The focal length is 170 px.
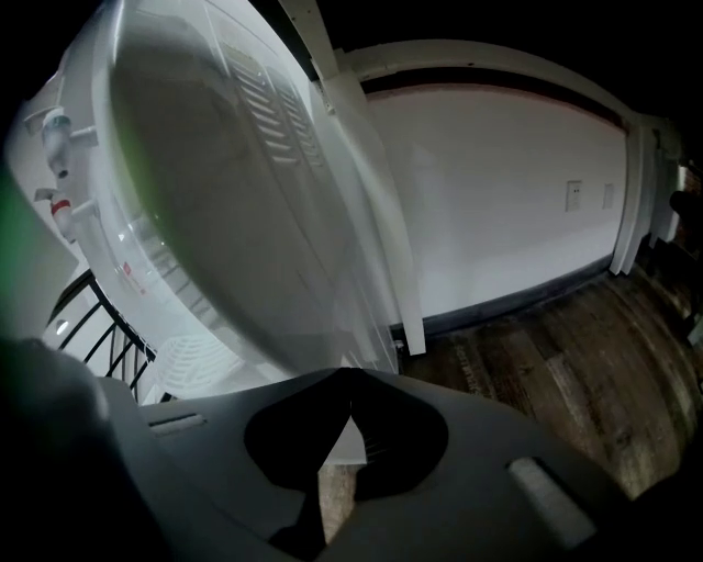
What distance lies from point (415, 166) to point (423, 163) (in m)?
0.02

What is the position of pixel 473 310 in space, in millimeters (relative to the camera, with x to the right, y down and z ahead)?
(377, 81, 442)

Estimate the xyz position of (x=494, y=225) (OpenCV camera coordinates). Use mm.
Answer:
(331, -135, 302)

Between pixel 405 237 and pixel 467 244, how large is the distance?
0.588ft

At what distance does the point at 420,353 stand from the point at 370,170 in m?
0.52

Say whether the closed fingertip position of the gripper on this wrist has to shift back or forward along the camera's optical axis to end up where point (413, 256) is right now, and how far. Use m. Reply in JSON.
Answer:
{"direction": "forward", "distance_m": 0.263}

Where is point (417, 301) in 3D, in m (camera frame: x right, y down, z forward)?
(0.152, 0.040, 0.367)

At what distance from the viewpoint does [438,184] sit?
0.913 ft

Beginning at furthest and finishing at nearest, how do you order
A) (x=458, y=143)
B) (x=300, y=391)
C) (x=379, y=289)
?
(x=379, y=289), (x=458, y=143), (x=300, y=391)

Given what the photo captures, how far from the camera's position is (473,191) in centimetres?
27.2

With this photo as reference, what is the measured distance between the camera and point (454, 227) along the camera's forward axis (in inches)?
12.66

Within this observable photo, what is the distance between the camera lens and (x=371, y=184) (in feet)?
0.80

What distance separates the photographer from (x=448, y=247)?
0.35m

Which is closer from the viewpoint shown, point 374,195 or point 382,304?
point 374,195

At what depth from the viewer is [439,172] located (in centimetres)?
26.5

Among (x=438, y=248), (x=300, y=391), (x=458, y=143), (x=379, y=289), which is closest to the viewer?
(x=300, y=391)

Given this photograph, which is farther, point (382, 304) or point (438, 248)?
point (382, 304)

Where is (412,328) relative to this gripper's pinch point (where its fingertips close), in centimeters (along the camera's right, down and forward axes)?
(16.8, 6.7, 31.4)

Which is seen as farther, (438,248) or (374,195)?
(438,248)

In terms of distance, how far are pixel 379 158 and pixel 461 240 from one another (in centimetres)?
25.9

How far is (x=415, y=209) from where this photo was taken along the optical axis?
1.021ft

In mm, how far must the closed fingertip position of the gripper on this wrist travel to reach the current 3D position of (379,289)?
323

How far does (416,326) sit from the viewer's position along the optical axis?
414 mm

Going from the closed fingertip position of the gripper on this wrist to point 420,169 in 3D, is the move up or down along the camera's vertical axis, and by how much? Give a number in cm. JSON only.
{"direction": "up", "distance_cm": 27.3}

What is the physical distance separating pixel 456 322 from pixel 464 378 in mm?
173

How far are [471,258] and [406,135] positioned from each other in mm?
310

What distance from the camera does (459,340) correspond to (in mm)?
466
